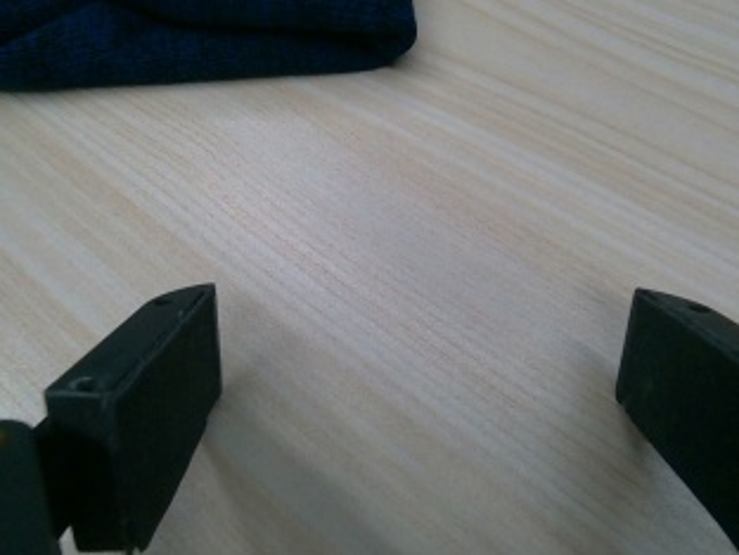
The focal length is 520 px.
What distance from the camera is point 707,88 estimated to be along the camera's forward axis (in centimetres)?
14.7

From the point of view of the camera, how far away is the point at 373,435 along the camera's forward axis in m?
0.103

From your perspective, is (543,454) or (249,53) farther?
(249,53)

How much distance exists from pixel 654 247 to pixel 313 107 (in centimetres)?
9.5

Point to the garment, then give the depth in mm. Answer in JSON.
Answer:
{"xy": [162, 39], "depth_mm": 141}

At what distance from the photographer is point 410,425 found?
104 mm

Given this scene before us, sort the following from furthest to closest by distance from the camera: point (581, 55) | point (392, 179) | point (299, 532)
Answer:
point (581, 55)
point (392, 179)
point (299, 532)

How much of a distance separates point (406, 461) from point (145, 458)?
2.04 inches

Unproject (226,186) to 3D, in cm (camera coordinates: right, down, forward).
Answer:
(-3.6, -2.3, 13.1)

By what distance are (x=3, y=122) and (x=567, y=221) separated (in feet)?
0.502

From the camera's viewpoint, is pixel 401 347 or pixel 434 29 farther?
pixel 434 29

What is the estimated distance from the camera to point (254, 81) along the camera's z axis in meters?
0.148

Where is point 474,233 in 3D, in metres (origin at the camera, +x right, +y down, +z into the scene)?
(0.025, -0.011, 0.124)

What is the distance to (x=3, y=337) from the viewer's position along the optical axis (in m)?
0.111

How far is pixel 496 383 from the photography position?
0.353ft

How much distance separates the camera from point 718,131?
140 mm

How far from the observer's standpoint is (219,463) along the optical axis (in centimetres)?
10.0

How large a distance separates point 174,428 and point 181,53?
111 millimetres
